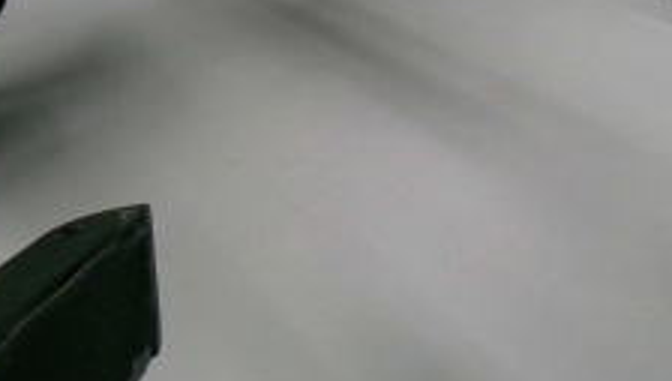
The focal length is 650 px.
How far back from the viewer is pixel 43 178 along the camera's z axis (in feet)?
0.952

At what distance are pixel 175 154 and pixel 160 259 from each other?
51mm

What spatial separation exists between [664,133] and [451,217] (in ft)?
0.225

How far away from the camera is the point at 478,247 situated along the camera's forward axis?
0.187m

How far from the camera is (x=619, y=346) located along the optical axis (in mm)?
155

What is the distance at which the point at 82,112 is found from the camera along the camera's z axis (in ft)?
1.022

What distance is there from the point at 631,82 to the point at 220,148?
5.98 inches

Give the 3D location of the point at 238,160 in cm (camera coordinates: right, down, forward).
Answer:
(-3.6, -1.1, 25.0)

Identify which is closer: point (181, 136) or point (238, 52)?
point (181, 136)

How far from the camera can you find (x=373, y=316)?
18.7 cm

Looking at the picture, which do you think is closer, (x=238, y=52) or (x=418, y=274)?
(x=418, y=274)

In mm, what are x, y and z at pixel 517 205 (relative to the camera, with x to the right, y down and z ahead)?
(55, 4, 191)

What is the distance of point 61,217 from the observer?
26.8cm

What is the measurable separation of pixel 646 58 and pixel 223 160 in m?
0.156

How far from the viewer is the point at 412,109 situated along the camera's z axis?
232 mm

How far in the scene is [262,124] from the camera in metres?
0.258

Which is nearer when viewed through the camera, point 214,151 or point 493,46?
point 493,46

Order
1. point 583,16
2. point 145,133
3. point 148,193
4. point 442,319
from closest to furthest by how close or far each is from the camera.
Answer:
point 442,319 → point 583,16 → point 148,193 → point 145,133

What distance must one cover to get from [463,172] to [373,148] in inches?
1.42

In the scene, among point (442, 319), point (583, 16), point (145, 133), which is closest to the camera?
point (442, 319)

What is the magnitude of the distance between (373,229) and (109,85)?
0.173m

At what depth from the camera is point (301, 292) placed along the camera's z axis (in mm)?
202

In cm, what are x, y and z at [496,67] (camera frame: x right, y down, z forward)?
(5.8, -4.4, 22.9)
